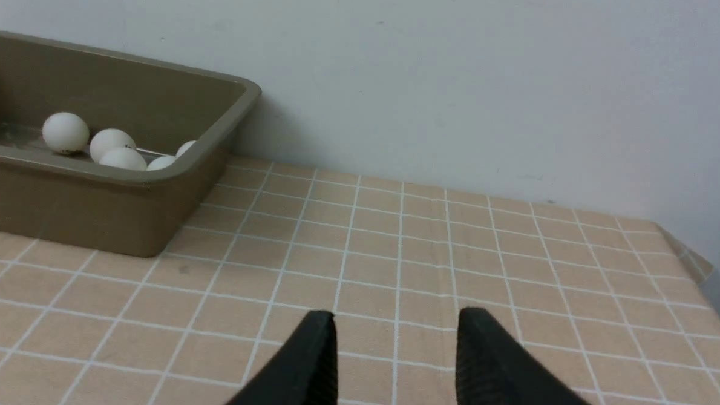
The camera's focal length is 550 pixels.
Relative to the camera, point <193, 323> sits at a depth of 39.3 centimetres.
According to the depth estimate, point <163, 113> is 56.8 centimetres from the camera.
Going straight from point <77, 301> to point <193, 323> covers 8.4 centimetres.
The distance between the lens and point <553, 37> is 52.7 centimetres.
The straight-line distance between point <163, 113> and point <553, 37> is 39.4 centimetres.
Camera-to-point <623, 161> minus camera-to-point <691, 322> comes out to 12.1 centimetres.
